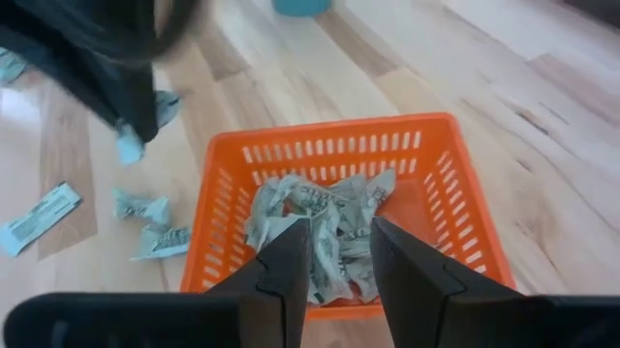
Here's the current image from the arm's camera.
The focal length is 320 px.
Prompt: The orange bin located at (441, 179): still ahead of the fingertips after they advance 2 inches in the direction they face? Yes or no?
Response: yes

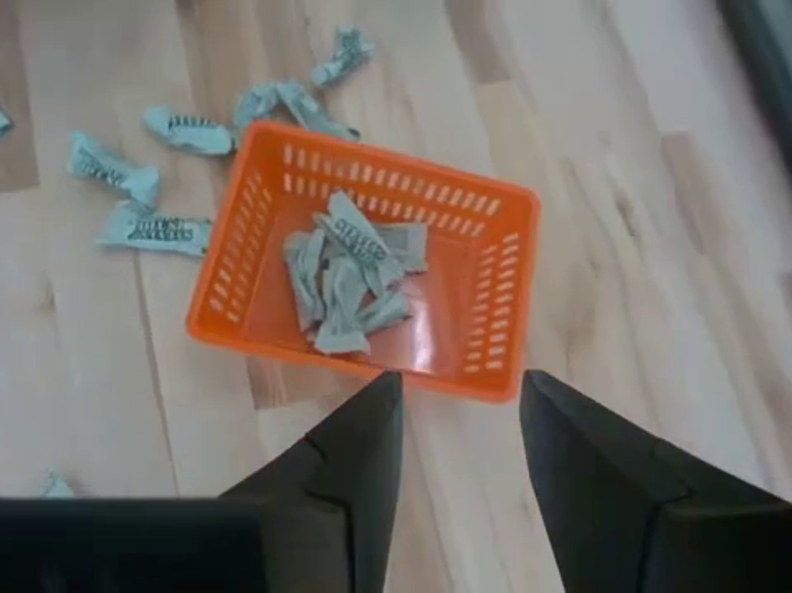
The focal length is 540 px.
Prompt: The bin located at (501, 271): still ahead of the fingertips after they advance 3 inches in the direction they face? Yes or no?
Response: yes

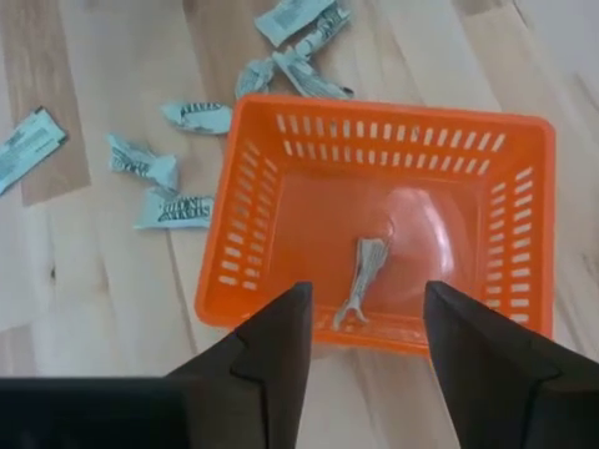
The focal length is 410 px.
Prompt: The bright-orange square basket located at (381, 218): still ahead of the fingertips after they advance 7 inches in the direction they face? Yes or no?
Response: no

